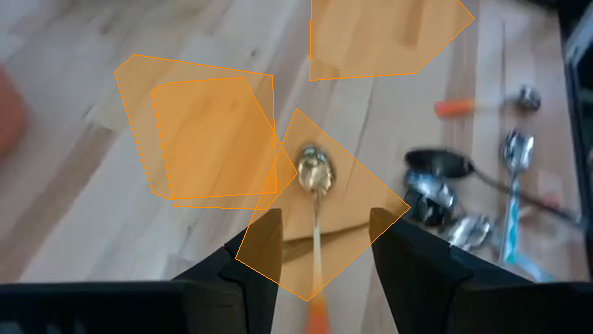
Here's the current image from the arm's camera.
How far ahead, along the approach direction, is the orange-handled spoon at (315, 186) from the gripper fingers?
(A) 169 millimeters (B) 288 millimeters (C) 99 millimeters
(A) 169 millimeters

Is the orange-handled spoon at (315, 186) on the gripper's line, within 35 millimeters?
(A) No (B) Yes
(A) No

